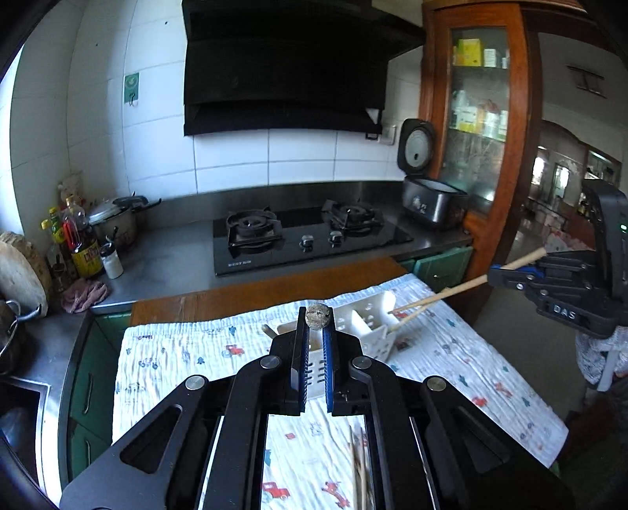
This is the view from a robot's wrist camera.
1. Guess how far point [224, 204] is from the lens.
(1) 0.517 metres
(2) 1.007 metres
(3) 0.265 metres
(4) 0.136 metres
2
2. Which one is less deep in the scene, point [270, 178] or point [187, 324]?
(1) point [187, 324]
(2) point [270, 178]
1
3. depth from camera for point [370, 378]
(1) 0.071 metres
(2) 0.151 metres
1
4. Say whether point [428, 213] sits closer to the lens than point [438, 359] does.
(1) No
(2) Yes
1
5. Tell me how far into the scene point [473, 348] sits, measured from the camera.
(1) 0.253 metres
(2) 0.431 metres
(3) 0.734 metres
2
